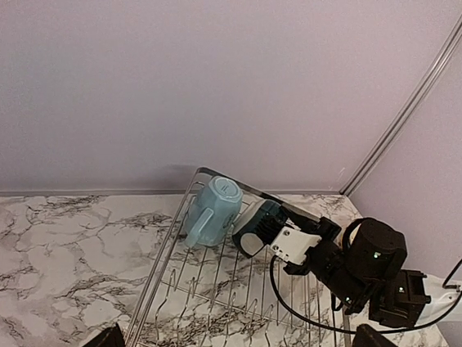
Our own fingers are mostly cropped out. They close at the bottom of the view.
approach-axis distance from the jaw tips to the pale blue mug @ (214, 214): 33.3 cm
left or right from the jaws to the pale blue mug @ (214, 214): left
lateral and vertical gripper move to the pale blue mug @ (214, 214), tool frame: 3.5 cm left / 11.7 cm down
